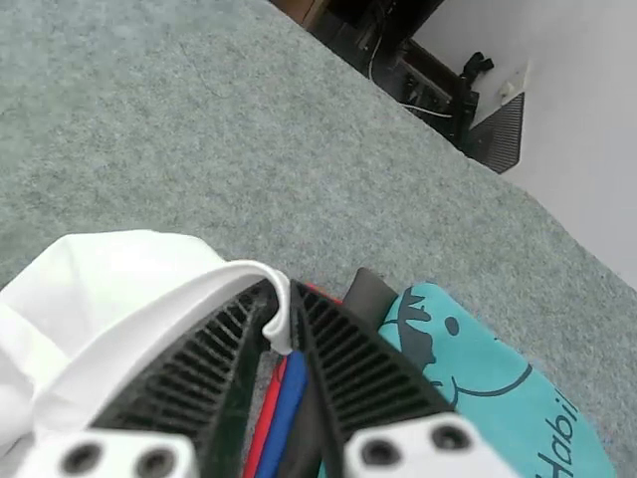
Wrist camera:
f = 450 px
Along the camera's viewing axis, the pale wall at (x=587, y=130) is 0.945 m out.
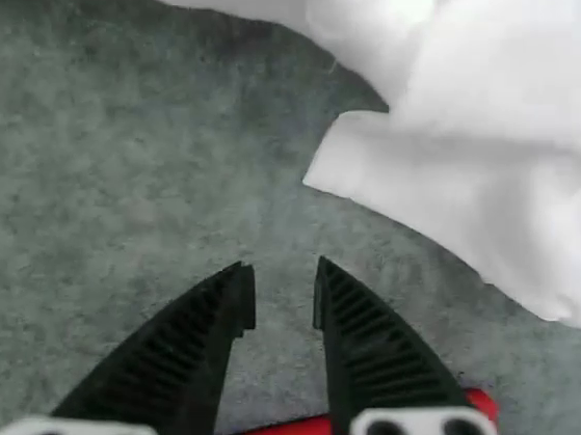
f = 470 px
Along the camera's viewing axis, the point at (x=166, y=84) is 0.147 m out.
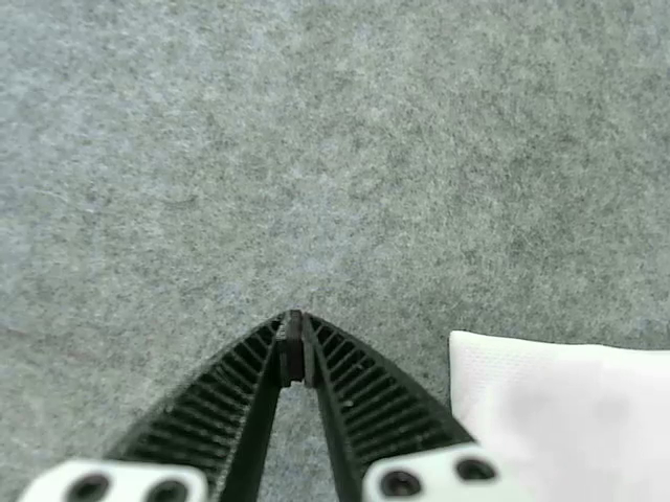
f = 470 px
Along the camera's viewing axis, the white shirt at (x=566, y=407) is 0.154 m out.
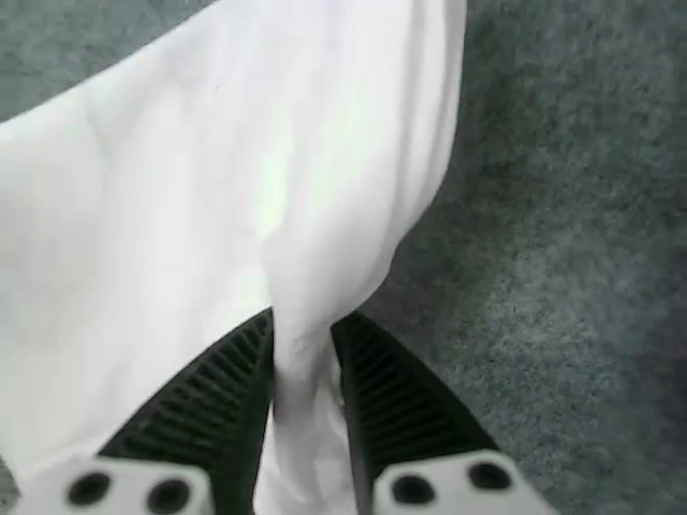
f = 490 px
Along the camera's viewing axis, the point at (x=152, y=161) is 0.160 m out.
